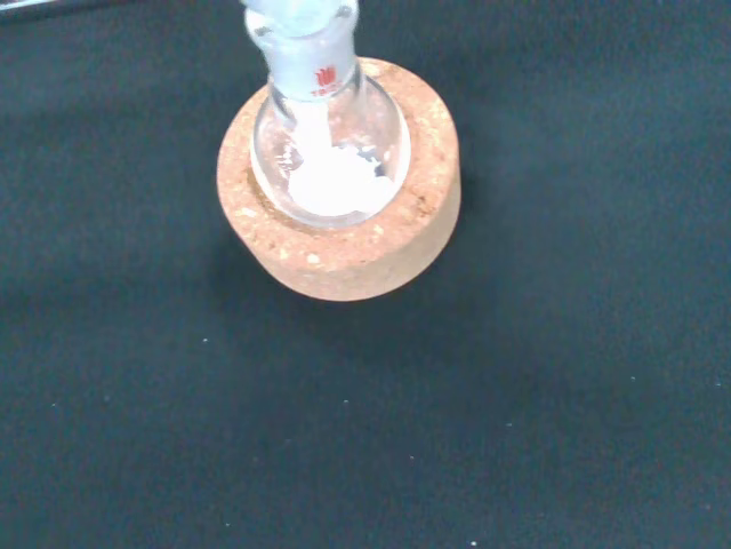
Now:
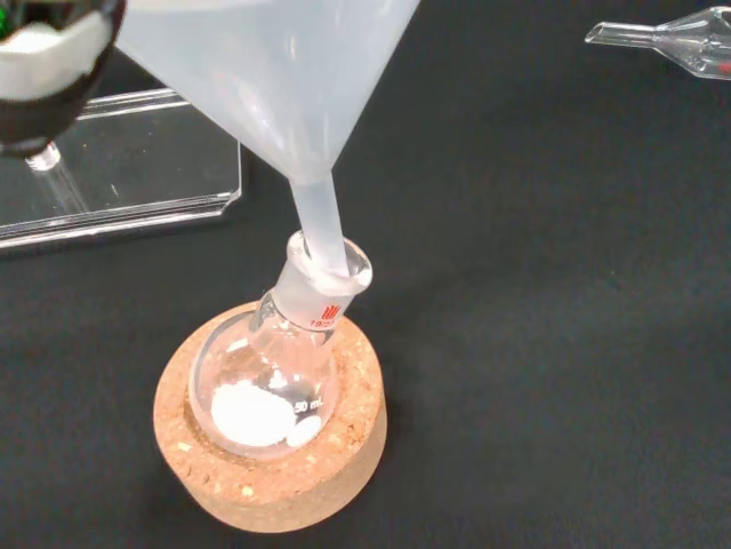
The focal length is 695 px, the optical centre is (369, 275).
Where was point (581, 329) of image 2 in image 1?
[692, 100]
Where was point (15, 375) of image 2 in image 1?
[79, 137]
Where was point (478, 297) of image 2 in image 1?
[573, 61]
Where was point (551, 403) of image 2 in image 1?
[645, 181]
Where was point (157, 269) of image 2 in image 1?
[215, 25]
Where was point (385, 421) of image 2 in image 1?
[459, 195]
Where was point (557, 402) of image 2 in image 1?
[653, 180]
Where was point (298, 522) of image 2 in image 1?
[364, 291]
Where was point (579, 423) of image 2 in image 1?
[675, 204]
